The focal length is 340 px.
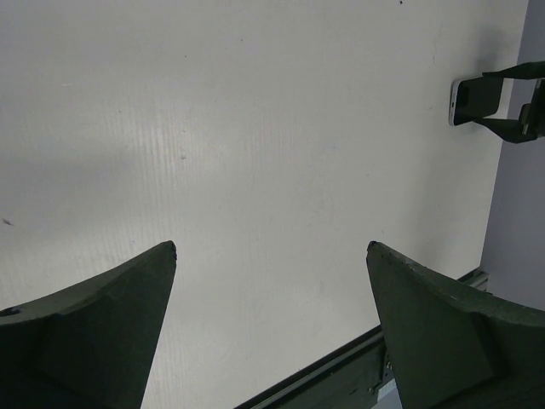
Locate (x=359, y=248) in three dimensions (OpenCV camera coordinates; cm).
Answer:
(12.0, 5.4, 47.1)

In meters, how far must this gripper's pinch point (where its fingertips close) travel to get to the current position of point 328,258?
0.30

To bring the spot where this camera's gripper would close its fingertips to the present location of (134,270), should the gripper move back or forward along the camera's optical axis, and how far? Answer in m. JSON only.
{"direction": "back", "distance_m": 0.043}

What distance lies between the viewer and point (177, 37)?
0.871ft

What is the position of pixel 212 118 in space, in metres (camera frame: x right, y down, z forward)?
(-0.055, -0.082, 0.299)

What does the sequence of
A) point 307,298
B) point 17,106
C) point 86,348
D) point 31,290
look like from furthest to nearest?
point 307,298
point 31,290
point 17,106
point 86,348

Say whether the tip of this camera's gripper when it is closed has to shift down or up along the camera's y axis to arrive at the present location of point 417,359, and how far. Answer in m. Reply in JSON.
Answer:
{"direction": "down", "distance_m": 0.026}

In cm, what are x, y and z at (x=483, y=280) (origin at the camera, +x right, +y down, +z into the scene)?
(48.0, 16.3, 76.0)

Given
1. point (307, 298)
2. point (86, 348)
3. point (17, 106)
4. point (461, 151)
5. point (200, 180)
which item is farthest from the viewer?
point (461, 151)

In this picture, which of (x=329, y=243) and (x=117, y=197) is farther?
(x=329, y=243)

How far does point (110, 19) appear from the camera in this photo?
0.774 feet

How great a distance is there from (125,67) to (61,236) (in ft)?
0.45

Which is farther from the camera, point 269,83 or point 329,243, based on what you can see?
point 329,243

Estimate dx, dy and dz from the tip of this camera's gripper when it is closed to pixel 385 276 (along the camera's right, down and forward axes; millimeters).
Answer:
(43, 8, -26)

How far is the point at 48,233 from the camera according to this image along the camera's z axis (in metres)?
0.24

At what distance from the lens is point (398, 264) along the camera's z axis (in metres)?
0.11

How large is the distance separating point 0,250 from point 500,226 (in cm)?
86.7

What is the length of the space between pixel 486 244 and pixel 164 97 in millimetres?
791

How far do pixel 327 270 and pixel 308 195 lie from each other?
0.372 ft

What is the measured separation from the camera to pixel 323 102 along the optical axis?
37.0 centimetres

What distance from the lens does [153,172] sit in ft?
0.92

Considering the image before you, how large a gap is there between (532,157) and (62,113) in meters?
0.81

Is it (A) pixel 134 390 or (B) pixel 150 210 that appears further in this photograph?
(B) pixel 150 210

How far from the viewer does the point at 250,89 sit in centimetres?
31.4

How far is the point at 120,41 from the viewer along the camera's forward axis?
0.797ft

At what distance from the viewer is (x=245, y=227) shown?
348 mm

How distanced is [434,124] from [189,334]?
0.45m
